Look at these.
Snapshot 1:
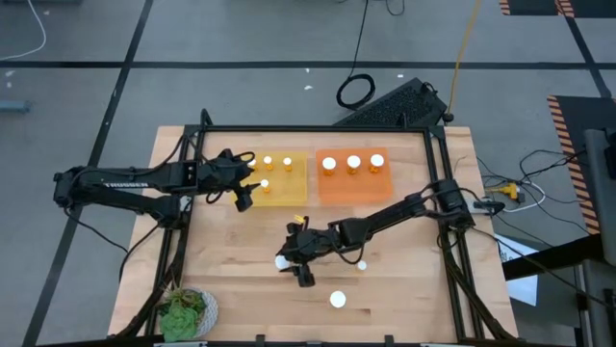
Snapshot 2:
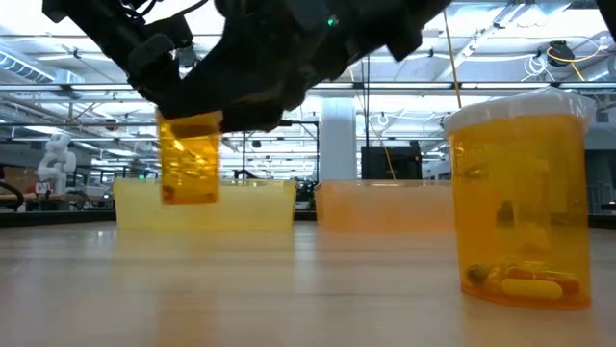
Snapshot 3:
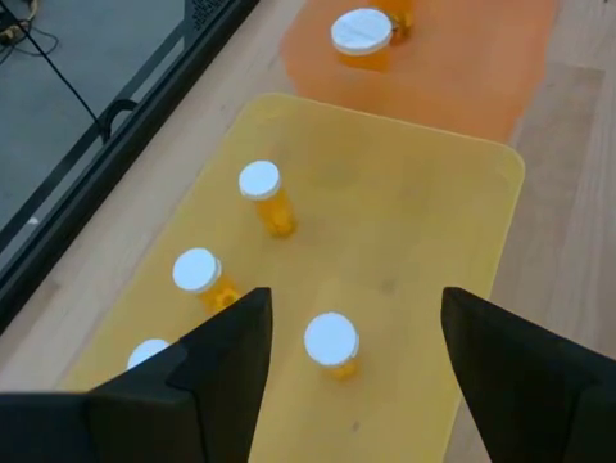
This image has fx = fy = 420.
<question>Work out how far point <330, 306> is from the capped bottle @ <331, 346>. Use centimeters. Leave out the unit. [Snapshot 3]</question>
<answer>7.6</answer>
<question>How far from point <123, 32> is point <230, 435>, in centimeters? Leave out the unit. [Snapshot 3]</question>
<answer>226.0</answer>
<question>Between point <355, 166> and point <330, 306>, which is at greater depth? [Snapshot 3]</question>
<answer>point <355, 166></answer>
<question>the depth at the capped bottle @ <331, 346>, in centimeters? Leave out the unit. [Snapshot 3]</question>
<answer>20.3</answer>
